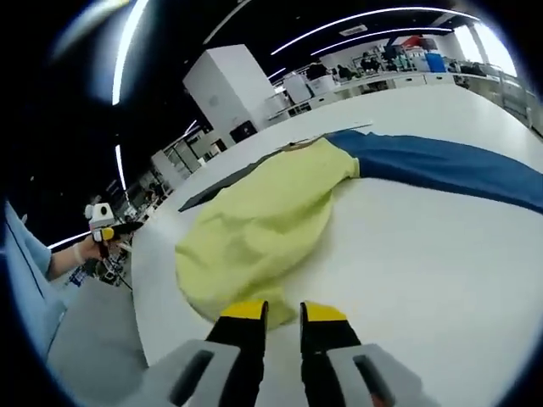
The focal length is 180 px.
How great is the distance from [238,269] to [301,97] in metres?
2.573

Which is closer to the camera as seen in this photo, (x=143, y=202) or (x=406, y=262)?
(x=406, y=262)

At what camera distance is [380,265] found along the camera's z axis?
11.8 cm

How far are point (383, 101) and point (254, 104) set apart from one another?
276.7 cm

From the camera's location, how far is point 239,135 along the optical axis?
8.690 feet

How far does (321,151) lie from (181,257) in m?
0.292

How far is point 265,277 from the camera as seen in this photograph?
14.4 cm

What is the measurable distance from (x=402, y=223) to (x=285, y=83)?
2.622m

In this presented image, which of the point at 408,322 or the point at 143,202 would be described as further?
the point at 143,202

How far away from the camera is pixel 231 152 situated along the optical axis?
104.0cm

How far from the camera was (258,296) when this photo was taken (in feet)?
0.437

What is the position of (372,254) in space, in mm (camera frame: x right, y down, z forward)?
(74, 31, 129)

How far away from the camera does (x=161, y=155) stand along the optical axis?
4.824 metres

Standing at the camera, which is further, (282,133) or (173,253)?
(282,133)

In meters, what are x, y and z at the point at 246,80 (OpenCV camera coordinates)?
(-0.609, -2.445, 2.466)

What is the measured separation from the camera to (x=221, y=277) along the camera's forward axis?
17.5 centimetres

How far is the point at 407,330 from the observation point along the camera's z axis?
0.240ft

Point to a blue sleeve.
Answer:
(433, 165)
